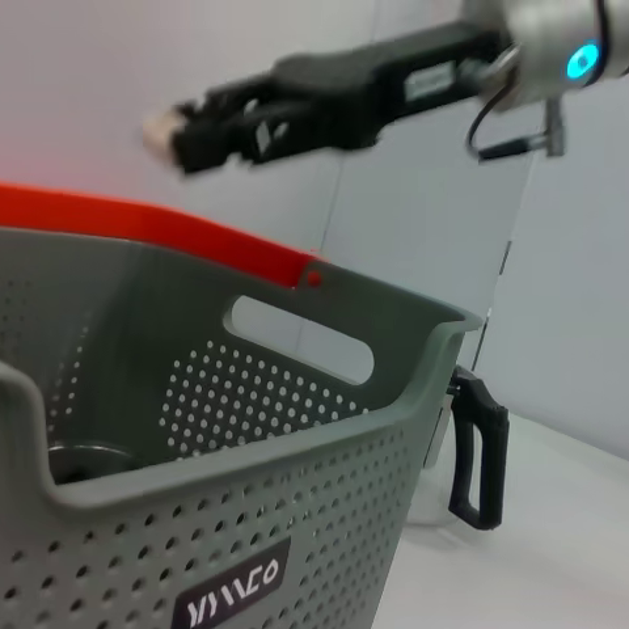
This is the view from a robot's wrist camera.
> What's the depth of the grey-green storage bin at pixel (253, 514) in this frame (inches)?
10.7 inches
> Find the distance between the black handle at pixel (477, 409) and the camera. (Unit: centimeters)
58.3 centimeters
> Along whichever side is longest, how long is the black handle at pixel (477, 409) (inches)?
4.4 inches
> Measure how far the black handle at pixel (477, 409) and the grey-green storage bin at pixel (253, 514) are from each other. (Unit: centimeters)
33.1 centimeters
